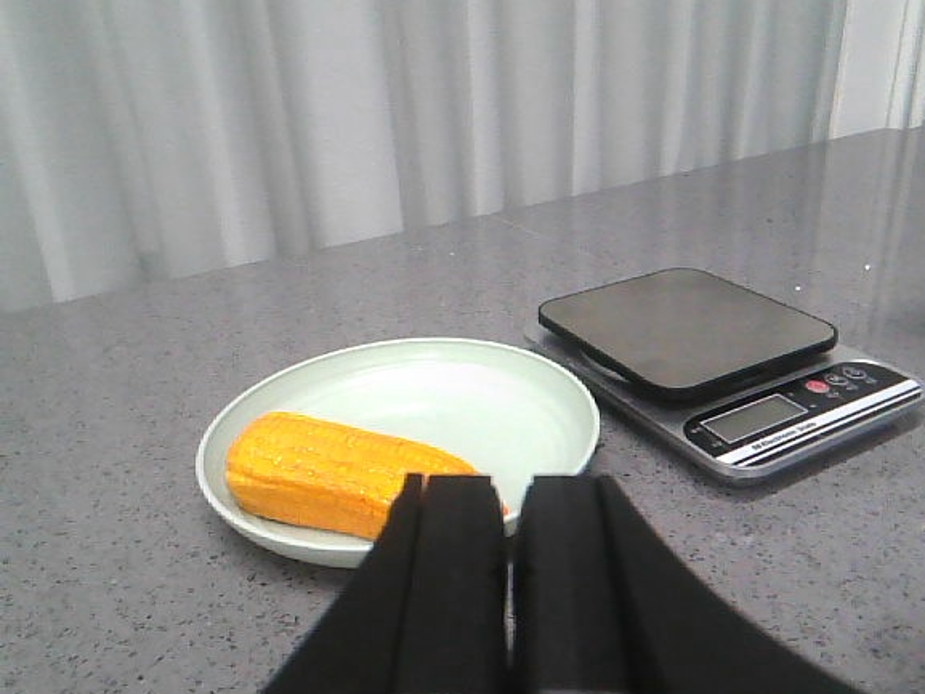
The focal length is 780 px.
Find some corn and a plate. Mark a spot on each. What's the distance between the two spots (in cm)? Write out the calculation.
Corn: at (300, 470), depth: about 35.1 cm
Plate: at (483, 399), depth: about 46.0 cm
Gap across the image: about 8.1 cm
Depth gap = 46.0 - 35.1 = 10.9 cm
Distance = sqrt(gap across the image^2 + depth gap^2) = sqrt(8.1^2 + 10.9^2) = 13.6 cm
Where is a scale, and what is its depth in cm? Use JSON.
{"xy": [739, 379], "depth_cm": 42.0}
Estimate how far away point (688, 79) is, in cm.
94.9
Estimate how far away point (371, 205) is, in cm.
78.8
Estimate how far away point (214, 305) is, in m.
0.650
